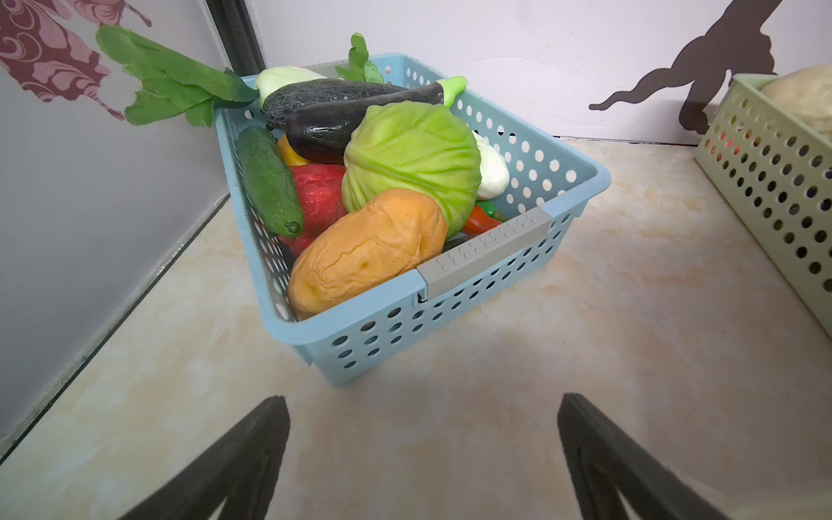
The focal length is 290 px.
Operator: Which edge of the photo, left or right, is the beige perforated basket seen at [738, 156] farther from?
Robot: left
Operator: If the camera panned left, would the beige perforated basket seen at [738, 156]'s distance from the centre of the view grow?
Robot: yes
